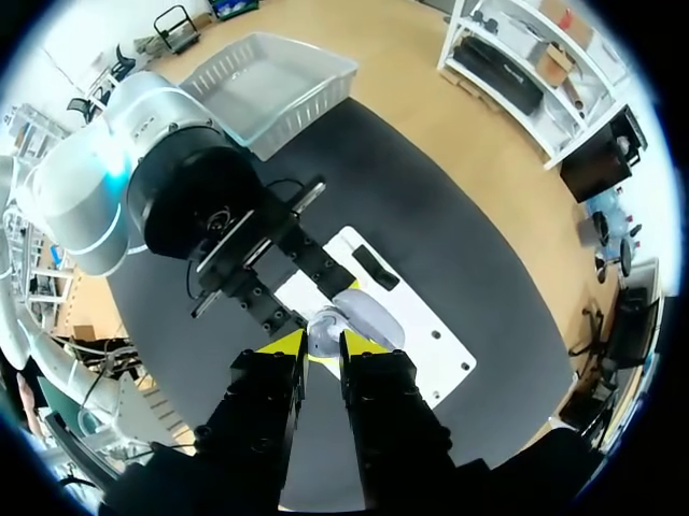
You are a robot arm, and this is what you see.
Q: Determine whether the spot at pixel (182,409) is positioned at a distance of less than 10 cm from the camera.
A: nope
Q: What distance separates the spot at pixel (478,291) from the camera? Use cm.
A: The range from the camera to the spot at pixel (478,291) is 29 cm.
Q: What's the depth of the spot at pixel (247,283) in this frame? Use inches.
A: The estimated depth of the spot at pixel (247,283) from the camera is 5 in.
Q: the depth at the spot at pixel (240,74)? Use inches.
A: The spot at pixel (240,74) appears at a camera distance of 16 in.
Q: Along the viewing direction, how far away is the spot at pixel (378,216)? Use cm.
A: The range from the camera to the spot at pixel (378,216) is 32 cm.
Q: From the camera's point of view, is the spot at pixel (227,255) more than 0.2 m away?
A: nope
